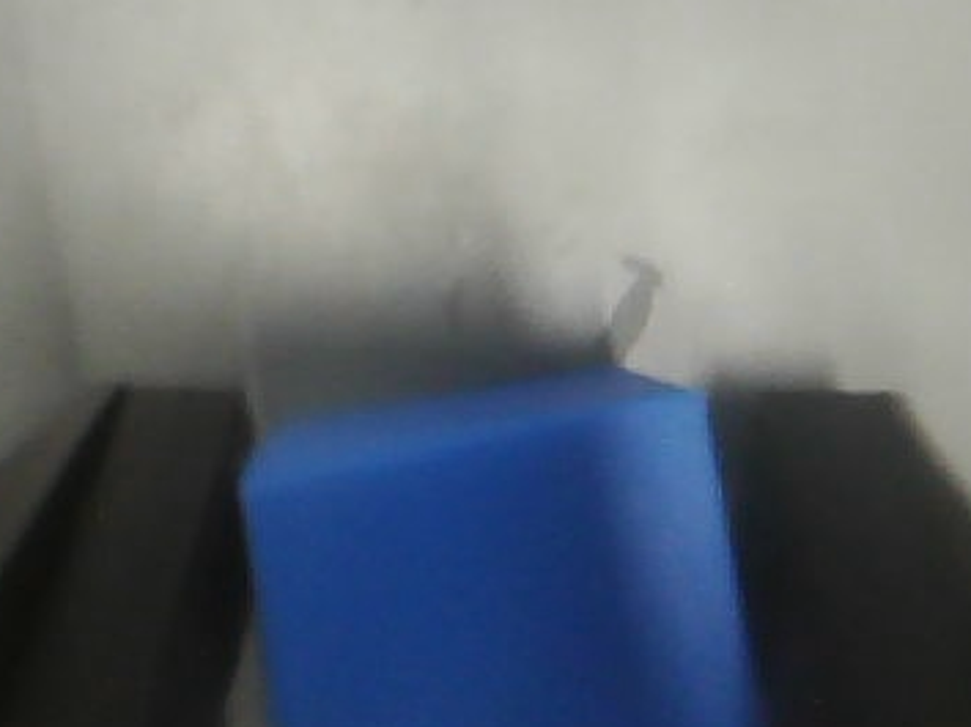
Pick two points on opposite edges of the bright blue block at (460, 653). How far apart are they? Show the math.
Actual span: about 3.3 cm
Edge pixels: (270, 678), (738, 618)
Span in the image = sqrt((738 - 270)^2 + (678 - 618)^2) = 472 px
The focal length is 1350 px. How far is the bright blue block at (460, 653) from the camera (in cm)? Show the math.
Depth = focal length * actual span / span in the image = 1350 * 3.3 / 472 = 9.4 cm
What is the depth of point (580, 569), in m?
0.095
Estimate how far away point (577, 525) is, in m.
0.095
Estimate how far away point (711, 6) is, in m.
0.138
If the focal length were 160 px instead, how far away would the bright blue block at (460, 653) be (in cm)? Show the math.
Depth = focal length * actual span / span in the image = 160 * 3.3 / 472 = 1.1 cm
